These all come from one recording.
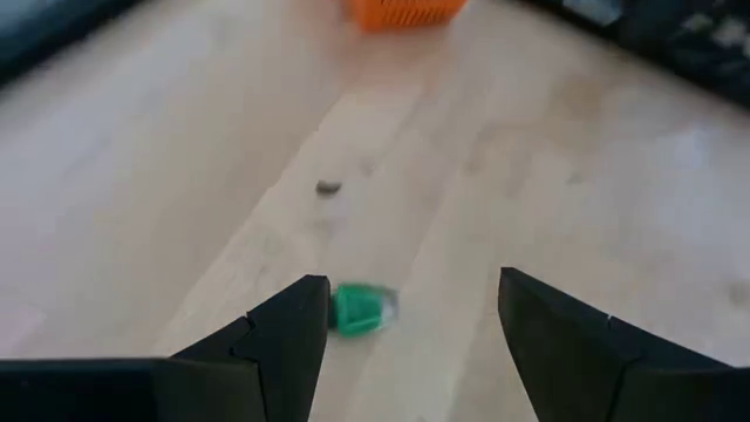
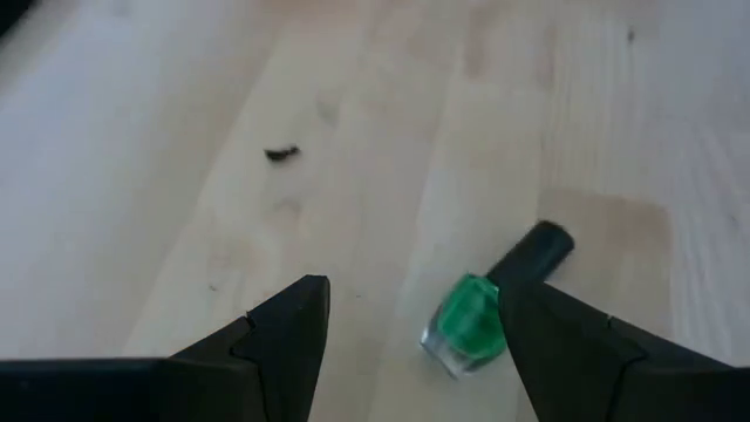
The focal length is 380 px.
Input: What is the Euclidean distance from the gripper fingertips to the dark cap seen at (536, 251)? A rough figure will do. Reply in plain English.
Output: 5cm in a straight line.
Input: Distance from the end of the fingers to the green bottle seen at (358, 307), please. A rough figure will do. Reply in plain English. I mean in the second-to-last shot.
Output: About 8cm from the green bottle seen at (358, 307).
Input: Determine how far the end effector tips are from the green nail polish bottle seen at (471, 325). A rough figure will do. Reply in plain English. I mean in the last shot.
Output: I estimate 3cm.
